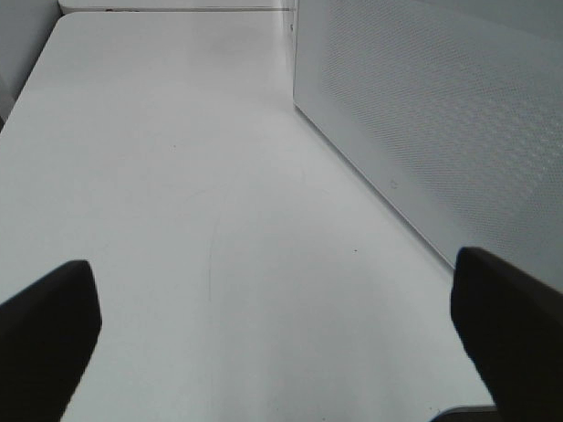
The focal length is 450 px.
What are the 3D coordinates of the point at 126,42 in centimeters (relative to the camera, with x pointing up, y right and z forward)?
(23.7, -21.8, 62.5)

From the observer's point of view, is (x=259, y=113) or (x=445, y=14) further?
(x=259, y=113)

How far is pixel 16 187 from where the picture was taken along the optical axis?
1.519 feet

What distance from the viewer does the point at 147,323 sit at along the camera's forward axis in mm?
375

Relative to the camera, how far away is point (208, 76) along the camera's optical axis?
1.900ft

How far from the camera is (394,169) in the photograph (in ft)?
1.358

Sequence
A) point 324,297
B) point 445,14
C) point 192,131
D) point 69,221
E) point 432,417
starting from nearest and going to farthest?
point 445,14, point 432,417, point 324,297, point 69,221, point 192,131

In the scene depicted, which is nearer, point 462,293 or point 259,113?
point 462,293

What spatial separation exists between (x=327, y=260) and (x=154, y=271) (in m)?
0.155

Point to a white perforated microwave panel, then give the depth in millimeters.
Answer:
(443, 110), 333 millimeters

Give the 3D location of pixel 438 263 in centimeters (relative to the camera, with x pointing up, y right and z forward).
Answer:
(-4.7, 14.2, 41.3)

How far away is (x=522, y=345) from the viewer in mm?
95

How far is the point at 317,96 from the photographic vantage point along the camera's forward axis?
0.482 meters

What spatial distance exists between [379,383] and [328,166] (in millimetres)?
224

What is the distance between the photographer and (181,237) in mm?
427

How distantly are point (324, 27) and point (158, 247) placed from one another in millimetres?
260

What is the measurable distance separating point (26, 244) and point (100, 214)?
69 millimetres

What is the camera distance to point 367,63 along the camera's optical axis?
38.7cm
